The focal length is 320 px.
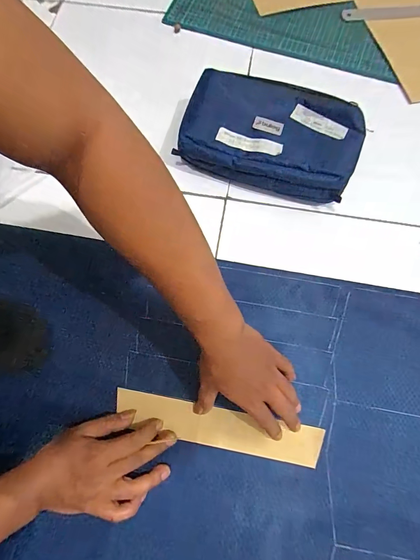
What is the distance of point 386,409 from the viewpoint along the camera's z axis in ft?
1.347

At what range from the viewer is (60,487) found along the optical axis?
337mm

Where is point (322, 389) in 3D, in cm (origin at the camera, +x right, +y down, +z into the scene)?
(15.0, 14.5, 42.1)

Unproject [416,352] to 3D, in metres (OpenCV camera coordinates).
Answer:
(0.285, 0.100, 0.436)

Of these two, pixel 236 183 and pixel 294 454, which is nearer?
pixel 294 454

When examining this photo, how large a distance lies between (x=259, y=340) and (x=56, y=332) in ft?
0.875

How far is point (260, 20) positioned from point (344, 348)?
0.642m

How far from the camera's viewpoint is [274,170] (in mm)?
466

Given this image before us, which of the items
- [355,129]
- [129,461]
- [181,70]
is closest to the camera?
[129,461]

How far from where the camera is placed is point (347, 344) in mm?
441

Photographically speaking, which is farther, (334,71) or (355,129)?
(334,71)

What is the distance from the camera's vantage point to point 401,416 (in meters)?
0.409

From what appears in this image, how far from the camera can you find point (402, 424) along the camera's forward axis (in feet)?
1.344

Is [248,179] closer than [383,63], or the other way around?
[248,179]

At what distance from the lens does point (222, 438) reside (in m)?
0.401

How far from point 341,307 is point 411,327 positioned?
0.099 meters

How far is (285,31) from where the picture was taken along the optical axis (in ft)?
2.003

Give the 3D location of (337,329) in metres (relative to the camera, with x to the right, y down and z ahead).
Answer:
(0.179, 0.070, 0.444)

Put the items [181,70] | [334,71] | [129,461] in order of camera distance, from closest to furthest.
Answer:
[129,461] < [334,71] < [181,70]

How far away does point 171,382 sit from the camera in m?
0.425

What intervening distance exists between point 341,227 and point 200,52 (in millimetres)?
455

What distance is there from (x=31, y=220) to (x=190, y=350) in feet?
1.069

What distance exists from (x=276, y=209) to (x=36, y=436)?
452 millimetres
